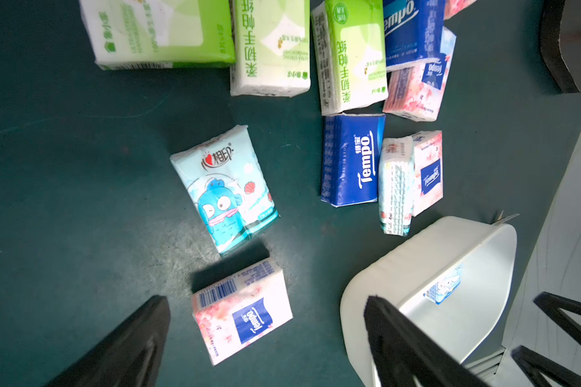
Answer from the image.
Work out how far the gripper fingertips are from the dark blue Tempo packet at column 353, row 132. roughly 14.0 cm
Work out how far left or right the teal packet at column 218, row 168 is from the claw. 3.1 cm left
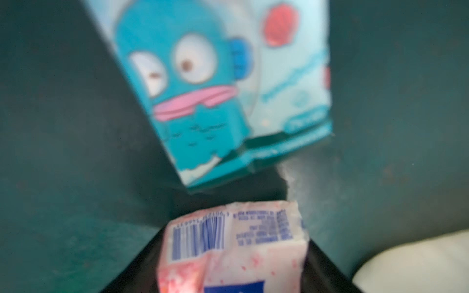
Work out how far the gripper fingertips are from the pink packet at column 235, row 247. roughly 2.8 cm
